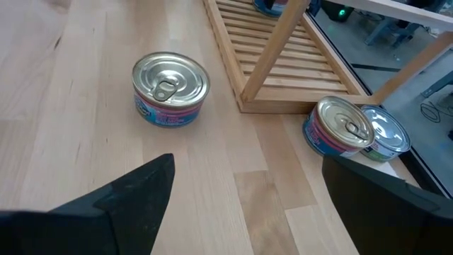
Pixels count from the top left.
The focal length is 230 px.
How far should the jaws open to grab the can at 170,80? [cm]
Answer: Side to side, the width of the can at 170,80 is about 8 cm.
